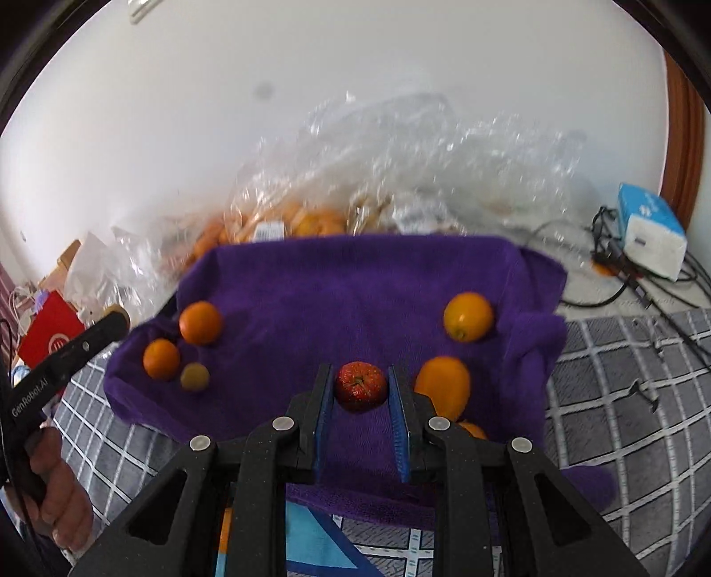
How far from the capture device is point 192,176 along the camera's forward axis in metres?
0.378

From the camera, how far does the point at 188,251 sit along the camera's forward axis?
0.309 metres

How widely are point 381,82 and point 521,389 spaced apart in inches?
13.67

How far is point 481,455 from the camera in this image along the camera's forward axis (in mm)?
66

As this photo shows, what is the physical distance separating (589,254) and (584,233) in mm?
42

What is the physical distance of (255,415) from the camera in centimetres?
16.8

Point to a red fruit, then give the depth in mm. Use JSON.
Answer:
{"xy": [360, 385], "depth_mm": 108}

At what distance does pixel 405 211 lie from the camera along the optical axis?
0.256 m

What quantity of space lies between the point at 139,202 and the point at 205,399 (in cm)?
53.2

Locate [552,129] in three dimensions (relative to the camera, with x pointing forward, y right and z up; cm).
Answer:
(24.1, 25.2, 22.7)

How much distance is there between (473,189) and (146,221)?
64.1cm

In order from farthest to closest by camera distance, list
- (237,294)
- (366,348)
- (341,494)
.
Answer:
1. (237,294)
2. (366,348)
3. (341,494)

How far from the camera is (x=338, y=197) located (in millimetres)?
317

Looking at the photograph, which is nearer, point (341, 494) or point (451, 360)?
point (341, 494)

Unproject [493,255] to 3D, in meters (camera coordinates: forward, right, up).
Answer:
(0.200, 0.107, 0.037)

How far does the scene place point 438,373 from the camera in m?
0.137

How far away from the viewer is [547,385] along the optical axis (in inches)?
5.62

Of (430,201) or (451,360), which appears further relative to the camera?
(430,201)
